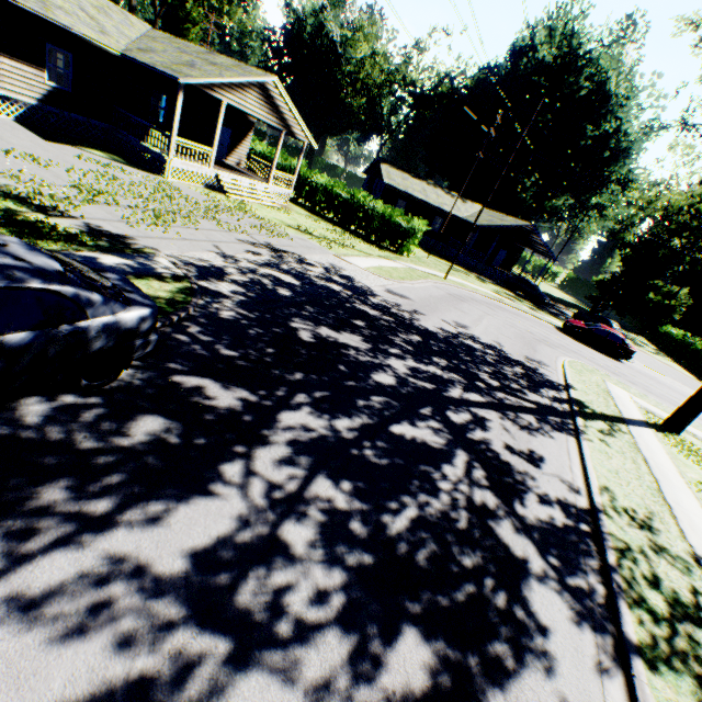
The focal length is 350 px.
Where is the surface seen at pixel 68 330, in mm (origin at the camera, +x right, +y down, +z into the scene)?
(-3429, -246, 4262)

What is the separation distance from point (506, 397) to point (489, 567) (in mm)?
6680

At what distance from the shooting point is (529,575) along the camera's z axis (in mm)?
5219

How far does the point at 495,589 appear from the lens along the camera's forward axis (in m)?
4.77

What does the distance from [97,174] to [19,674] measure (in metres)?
16.5

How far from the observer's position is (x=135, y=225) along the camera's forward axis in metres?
11.0

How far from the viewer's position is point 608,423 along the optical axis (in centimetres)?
1223

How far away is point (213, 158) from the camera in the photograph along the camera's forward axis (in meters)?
19.6

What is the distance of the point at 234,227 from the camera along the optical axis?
1534 centimetres

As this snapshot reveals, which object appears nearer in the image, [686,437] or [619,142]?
[686,437]

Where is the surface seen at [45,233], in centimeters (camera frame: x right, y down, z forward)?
(-709, -274, 815)

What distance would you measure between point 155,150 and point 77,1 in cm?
787

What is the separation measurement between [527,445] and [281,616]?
7.26 metres

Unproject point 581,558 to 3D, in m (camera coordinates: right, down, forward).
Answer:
(3.94, 3.55, 5.99)

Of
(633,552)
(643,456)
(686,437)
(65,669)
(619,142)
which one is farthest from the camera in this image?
(619,142)

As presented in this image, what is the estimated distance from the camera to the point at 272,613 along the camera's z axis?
349 cm

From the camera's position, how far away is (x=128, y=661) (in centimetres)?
282

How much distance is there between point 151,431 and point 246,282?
6462 mm

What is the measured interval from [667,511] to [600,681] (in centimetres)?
617

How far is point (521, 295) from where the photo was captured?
123 feet

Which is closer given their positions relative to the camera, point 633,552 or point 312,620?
point 312,620

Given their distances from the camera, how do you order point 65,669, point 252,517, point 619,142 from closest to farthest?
point 65,669 < point 252,517 < point 619,142

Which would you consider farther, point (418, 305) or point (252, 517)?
point (418, 305)
